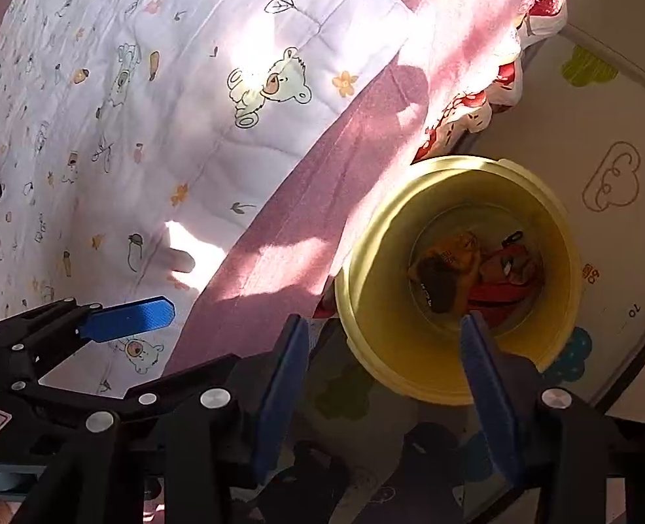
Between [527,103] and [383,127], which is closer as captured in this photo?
[383,127]

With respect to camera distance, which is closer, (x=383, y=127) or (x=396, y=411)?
(x=383, y=127)

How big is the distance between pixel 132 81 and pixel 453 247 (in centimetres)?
53.6

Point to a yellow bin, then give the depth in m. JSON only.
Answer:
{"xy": [460, 280], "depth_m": 0.637}

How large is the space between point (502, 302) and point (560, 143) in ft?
0.99

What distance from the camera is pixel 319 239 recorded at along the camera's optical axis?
14.06 inches

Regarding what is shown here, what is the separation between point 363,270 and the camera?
1.698 ft

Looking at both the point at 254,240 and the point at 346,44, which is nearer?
the point at 346,44

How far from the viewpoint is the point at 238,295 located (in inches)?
12.63

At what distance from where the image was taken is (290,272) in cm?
35.5

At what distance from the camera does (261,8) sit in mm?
217

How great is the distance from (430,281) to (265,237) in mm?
428

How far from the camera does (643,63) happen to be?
0.50 metres

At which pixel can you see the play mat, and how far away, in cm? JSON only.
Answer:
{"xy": [633, 176], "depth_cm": 52.6}

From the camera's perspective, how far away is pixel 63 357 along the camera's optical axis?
178 millimetres

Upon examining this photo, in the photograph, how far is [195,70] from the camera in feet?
0.77

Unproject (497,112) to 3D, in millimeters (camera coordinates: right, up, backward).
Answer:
(298, 257, -609)

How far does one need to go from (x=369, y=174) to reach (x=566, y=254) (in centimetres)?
22.9

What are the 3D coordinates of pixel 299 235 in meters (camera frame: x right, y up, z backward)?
(-0.019, 0.022, -0.330)
